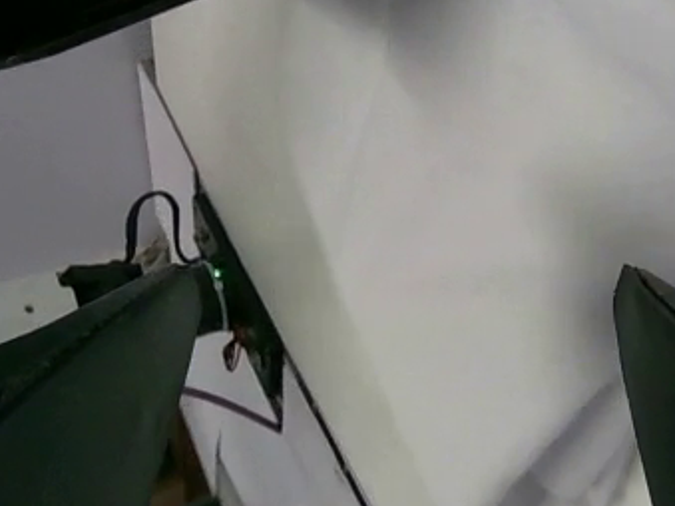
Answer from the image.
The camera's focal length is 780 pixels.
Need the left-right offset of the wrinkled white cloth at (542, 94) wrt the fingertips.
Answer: 1.5 inches right
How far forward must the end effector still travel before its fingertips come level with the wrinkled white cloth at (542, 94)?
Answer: 3.9 inches
